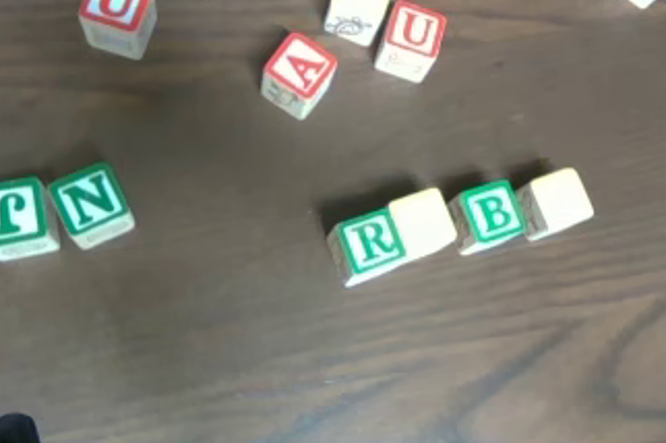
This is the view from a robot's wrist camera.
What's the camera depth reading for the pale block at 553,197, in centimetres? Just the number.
36.8
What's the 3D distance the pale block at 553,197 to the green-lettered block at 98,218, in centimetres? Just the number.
23.5
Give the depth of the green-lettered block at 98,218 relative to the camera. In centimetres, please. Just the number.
31.5
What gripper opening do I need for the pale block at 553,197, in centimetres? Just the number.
3.6
